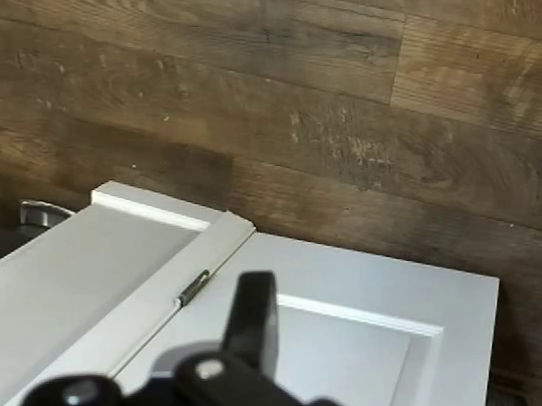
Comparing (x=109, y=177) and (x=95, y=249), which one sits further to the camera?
(x=109, y=177)

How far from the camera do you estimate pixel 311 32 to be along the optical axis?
1238 mm

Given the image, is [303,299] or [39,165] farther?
[39,165]

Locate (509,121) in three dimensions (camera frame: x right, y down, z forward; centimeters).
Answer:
(39.4, -13.4, 118.0)

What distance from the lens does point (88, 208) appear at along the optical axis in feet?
4.566

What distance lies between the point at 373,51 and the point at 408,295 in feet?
1.350

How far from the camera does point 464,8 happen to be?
1.144 metres

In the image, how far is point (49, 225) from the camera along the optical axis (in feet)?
5.050

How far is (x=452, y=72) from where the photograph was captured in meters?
1.183

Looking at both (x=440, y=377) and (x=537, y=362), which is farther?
(x=537, y=362)

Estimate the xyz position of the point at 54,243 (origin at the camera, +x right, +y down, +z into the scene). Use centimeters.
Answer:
(-35.4, 6.8, 124.2)

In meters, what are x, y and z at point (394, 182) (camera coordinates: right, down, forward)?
(0.218, -0.036, 1.279)

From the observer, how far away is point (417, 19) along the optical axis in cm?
117.4

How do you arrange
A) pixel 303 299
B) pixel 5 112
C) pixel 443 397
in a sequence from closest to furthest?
1. pixel 443 397
2. pixel 303 299
3. pixel 5 112

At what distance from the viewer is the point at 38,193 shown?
1545mm

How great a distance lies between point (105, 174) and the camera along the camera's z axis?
147.7 centimetres

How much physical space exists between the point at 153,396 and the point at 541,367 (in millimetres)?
1321

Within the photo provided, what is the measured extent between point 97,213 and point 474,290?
695 mm

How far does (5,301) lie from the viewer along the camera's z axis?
1058 mm

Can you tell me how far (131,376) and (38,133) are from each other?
2.333 ft

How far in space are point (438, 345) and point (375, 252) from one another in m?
0.303

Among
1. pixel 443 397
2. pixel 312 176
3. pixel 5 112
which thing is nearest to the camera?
pixel 443 397

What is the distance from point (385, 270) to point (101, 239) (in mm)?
493
